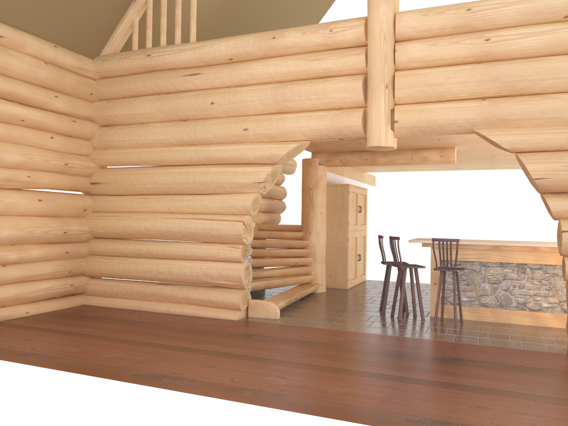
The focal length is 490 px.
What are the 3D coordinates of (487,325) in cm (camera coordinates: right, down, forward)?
(310, 171, 747)

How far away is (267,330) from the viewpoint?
6.94m

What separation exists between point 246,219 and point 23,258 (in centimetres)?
348

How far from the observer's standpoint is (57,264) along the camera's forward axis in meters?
8.24

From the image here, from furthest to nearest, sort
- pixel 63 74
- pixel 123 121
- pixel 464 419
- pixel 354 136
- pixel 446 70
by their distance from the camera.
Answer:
pixel 123 121
pixel 63 74
pixel 354 136
pixel 446 70
pixel 464 419

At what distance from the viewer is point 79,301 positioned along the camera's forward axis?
8.64m

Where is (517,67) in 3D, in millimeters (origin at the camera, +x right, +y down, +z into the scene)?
(2925, -1826, 6168)

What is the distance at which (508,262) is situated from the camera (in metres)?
7.68

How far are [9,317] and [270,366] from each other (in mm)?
4502

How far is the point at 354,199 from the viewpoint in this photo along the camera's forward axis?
11.9 metres

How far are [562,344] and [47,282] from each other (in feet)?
25.3

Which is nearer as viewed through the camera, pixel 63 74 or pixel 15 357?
pixel 15 357

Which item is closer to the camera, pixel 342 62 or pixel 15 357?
pixel 15 357

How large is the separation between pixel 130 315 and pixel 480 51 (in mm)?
6382

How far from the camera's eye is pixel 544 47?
615 cm

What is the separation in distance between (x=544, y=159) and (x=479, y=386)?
2960mm

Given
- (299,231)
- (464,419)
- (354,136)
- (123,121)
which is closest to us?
(464,419)

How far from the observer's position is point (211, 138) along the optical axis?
7.89 m

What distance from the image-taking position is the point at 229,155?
775 cm

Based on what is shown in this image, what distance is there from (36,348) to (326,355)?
11.2 feet

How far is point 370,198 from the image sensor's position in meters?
16.0

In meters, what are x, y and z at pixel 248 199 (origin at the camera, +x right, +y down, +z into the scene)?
(-0.55, -0.21, 7.67)

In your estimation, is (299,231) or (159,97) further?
(299,231)
